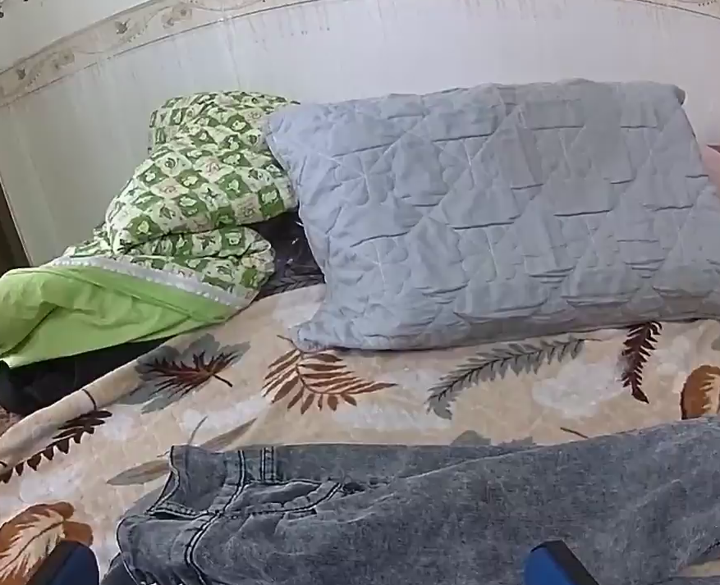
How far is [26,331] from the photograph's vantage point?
0.581 m

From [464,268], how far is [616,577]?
0.389 metres

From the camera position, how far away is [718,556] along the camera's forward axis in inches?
11.04

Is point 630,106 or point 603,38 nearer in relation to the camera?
point 630,106

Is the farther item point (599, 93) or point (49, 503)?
point (599, 93)

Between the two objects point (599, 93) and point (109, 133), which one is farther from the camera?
point (109, 133)

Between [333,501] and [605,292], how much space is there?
1.429ft

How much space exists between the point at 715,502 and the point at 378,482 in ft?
0.971

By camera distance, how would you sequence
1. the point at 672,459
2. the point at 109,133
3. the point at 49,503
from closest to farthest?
the point at 672,459 → the point at 49,503 → the point at 109,133

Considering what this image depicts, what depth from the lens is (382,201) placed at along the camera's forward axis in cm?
64.2

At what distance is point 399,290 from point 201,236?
298mm

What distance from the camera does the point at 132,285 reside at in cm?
61.6

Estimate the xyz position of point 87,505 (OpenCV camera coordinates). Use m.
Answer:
(-0.268, 0.200, 0.410)

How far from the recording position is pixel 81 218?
1107 mm

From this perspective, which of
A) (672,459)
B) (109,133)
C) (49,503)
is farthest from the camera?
(109,133)

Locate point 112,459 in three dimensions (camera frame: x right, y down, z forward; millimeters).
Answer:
(-268, 172, 475)

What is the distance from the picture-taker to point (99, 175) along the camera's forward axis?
1060mm

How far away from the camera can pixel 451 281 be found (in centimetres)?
59.1

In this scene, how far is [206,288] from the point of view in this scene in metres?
0.659

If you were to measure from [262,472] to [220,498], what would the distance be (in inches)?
1.87

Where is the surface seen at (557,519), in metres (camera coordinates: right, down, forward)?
(0.154, 0.162, 0.331)

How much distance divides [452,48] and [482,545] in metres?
0.887

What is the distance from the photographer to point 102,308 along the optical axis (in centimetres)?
60.7
